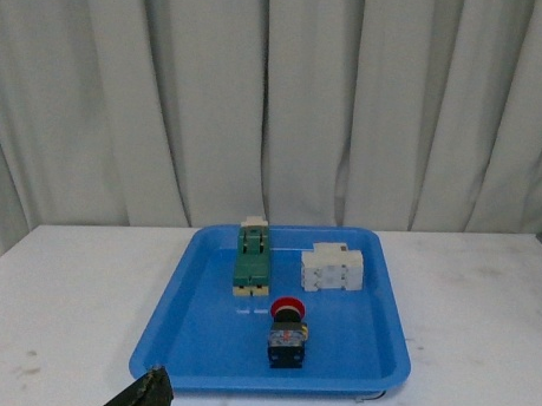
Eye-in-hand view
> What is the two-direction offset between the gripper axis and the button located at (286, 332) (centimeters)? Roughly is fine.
left 3 cm; down 22 cm
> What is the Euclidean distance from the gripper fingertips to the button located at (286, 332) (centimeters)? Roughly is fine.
roughly 38 cm
